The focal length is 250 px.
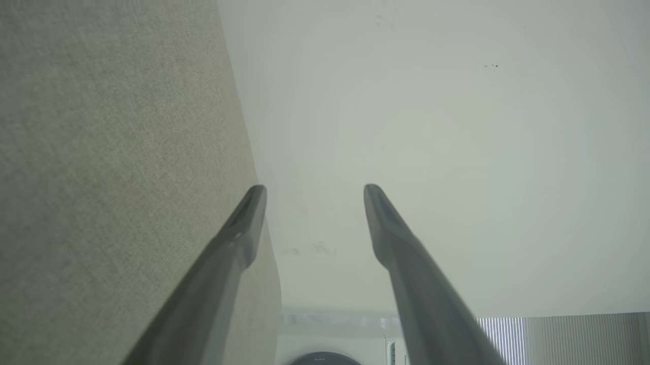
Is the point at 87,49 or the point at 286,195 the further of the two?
the point at 286,195

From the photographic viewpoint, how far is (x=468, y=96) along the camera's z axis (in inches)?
23.33

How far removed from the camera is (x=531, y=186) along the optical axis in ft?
2.45

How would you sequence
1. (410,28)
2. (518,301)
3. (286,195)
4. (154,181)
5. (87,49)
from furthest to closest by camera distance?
1. (518,301)
2. (286,195)
3. (410,28)
4. (154,181)
5. (87,49)

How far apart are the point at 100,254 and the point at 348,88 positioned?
541 mm

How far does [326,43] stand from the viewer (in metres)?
0.53

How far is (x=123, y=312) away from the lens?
0.515 ft

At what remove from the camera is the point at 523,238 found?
88.8cm

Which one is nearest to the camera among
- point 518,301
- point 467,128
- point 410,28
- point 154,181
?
point 154,181

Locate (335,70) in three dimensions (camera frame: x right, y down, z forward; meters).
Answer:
(0.027, -0.235, 0.559)

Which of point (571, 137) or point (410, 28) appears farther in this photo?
point (571, 137)

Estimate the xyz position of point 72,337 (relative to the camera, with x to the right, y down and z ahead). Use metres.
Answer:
(-0.137, 0.090, 0.126)

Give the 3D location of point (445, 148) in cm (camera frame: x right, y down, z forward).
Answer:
(33.3, -7.2, 67.7)

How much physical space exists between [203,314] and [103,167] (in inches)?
5.50

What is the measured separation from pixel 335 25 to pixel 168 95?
1.370ft

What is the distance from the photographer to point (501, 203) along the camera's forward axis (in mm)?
792

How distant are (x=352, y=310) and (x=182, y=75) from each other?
1.27 m

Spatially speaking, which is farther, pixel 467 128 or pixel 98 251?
pixel 467 128

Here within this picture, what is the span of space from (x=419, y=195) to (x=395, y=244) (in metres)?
0.75

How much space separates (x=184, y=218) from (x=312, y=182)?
0.54 m

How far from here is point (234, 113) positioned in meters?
0.35

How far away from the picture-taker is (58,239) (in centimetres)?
12.0

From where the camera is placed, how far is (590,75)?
0.55 meters
